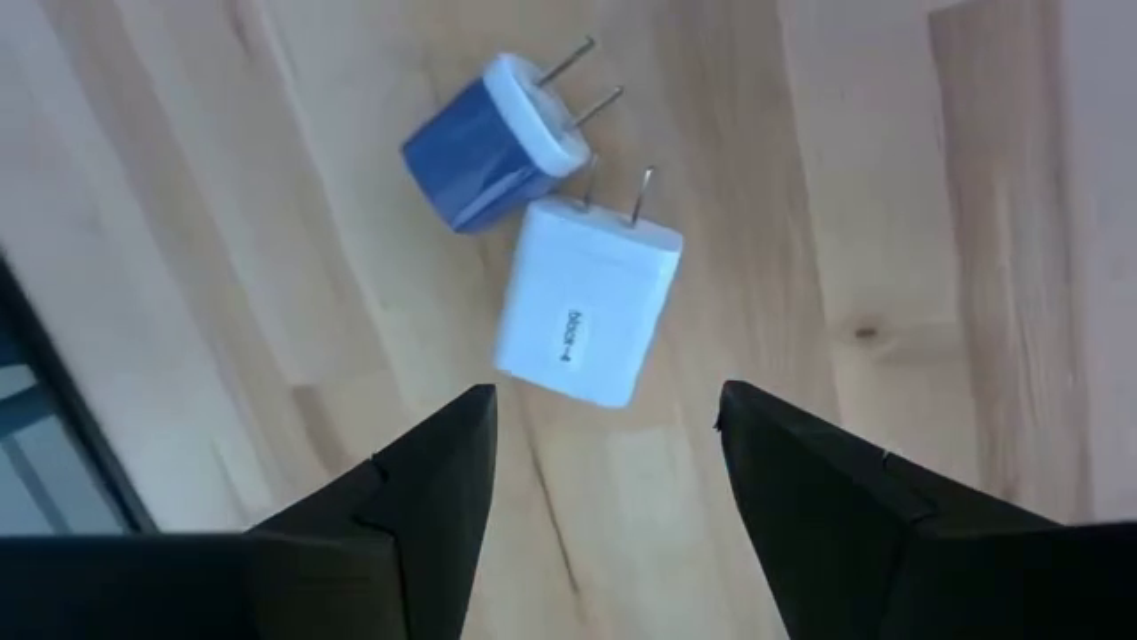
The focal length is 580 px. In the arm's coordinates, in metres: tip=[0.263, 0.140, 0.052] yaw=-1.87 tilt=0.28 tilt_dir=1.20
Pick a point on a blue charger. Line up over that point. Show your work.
Blue charger: pixel (500, 148)
Going straight down, the gripper lands at: (652, 346)
Gap right in the picture ≈ -0.035 m
Gap up in the picture ≈ 0.047 m
Picture right, in the arm's axes = (cos(yaw), sin(yaw)) = (cos(-1.87), sin(-1.87)) = (-0.295, -0.956)
Picture up, in the arm's axes = (-sin(yaw), cos(yaw)) = (0.956, -0.295)
Move = gap right × picture right + gap up × picture up = -0.035 × (-0.295, -0.956) + 0.047 × (0.956, -0.295) = (0.055, 0.020) m
Target = tip + move = (0.263, 0.140) + (0.055, 0.020) = (0.318, 0.160) m
Length of the move = √(0.055² + 0.020²) = 0.059 m
Lined up to begin with (within 0.02 m)? 0.059 ≥ 0.02, so no
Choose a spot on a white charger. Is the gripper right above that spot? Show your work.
White charger: pixel (594, 256)
Going straight down, the gripper lands at: (652, 346)
Gap right in the picture ≈ -0.014 m
Gap up in the picture ≈ 0.022 m
Picture right, in the arm's axes = (cos(yaw), sin(yaw)) = (cos(-1.87), sin(-1.87)) = (-0.295, -0.956)
Picture up, in the arm's axes = (-sin(yaw), cos(yaw)) = (0.956, -0.295)
Move = gap right × picture right + gap up × picture up = -0.014 × (-0.295, -0.956) + 0.022 × (0.956, -0.295) = (0.025, 0.007) m
Target = tip + move = (0.263, 0.140) + (0.025, 0.007) = (0.288, 0.147) m
Length of the move = √(0.025² + 0.007²) = 0.026 m
Lined up (within 0.02 m)? 0.026 ≥ 0.02, so no
